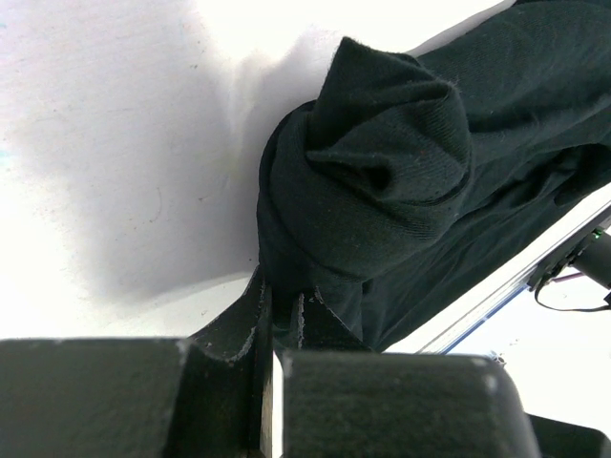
point (x=98, y=332) distance from lens (cm): 12.4
distance camera to point (x=201, y=235) (cm): 12.4
viewer distance to point (x=35, y=45) (cm): 7.0
lens-to-point (x=516, y=50) distance (cm): 13.5
range point (x=121, y=52) to point (x=201, y=235) (cm): 6.0
deeper of point (x=53, y=175) and point (x=184, y=179): point (x=184, y=179)
